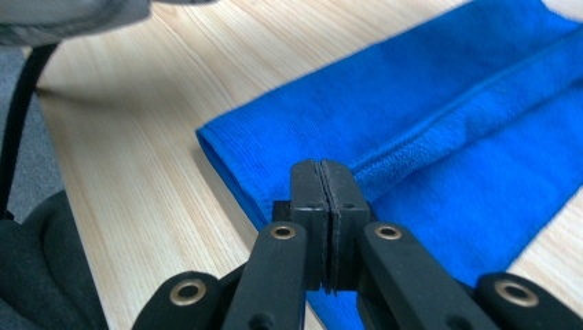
Operator: distance from the point at (373, 165) to the towel at (447, 103)? Use inches.
Robot: 2.9 inches
Operator: I need to know which is nearer the camera, the point at (480, 252) or the point at (206, 136).
Robot: the point at (480, 252)
Operator: distance from camera to the point at (564, 149)? Use inches.
Robot: 7.1 inches
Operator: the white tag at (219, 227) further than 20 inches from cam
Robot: I can't tell, because I don't see any white tag.
